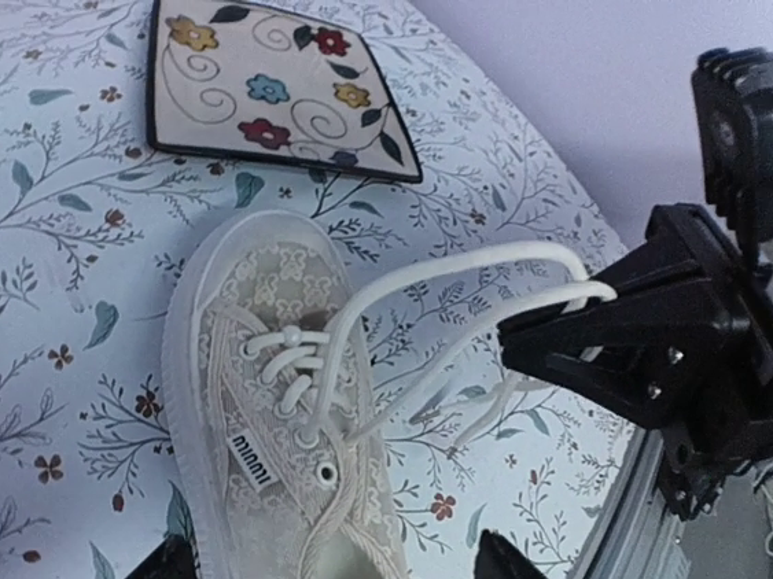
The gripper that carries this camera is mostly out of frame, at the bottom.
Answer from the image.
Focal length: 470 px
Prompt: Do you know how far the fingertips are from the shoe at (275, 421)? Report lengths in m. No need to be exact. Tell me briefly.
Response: The shoe at (275, 421) is 0.09 m away.

